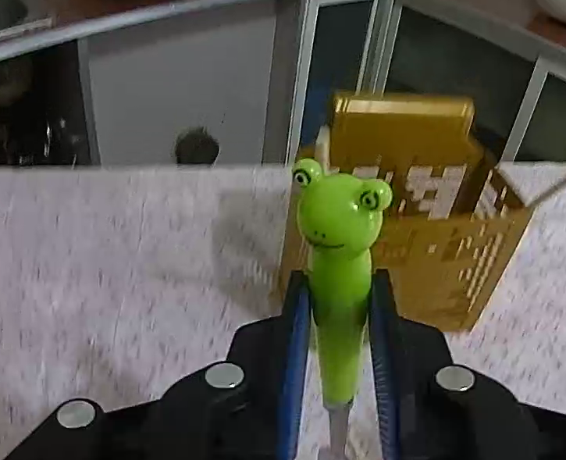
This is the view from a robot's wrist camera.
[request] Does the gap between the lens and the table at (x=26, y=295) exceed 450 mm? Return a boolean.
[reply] False
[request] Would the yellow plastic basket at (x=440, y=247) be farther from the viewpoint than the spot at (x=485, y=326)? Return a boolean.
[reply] False
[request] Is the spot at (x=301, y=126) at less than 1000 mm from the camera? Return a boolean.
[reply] False
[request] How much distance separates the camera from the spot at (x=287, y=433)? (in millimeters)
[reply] About 75 mm.
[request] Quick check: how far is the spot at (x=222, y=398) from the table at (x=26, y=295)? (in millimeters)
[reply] About 332 mm.
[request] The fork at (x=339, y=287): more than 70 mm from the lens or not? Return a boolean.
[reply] True
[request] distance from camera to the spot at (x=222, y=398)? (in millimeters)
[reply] About 79 mm.
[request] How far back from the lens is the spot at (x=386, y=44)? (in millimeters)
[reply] About 1355 mm.
